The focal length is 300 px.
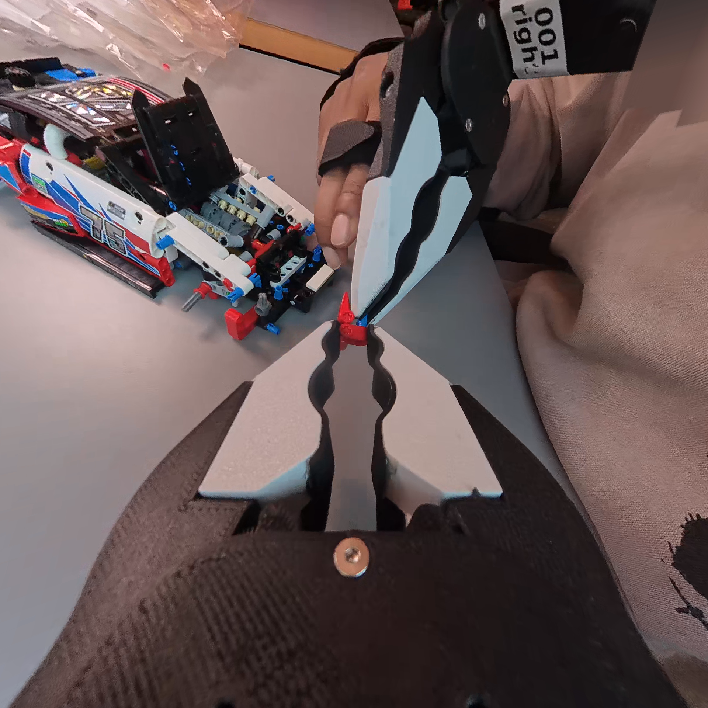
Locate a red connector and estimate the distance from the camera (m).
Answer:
(352, 332), 0.144 m

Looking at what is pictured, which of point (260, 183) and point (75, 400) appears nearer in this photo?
point (75, 400)

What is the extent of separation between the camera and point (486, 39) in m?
0.147

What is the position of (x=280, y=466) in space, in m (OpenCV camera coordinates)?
(-0.017, 0.026, 0.069)

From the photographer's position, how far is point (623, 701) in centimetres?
3.7

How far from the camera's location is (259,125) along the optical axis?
0.345 meters

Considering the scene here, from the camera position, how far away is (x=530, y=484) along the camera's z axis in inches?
2.59

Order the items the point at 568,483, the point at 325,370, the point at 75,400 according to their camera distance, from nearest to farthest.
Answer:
the point at 325,370
the point at 75,400
the point at 568,483

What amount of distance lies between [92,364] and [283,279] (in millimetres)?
117

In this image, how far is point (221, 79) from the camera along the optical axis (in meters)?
0.386

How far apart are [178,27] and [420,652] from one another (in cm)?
54.2

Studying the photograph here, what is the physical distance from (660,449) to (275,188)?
0.922 ft

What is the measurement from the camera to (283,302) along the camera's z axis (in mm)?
200

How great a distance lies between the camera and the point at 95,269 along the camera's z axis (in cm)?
19.6

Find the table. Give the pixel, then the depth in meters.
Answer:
(96, 383), 0.158 meters

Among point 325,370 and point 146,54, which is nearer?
point 325,370

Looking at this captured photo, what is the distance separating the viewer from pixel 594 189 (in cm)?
22.8

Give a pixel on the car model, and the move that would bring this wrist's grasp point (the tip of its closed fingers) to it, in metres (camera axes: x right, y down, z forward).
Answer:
(126,199), offset (-0.130, -0.074, 0.017)

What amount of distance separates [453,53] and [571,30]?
51mm

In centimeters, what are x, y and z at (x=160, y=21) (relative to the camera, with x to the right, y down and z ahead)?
(-21.5, -36.9, 33.0)
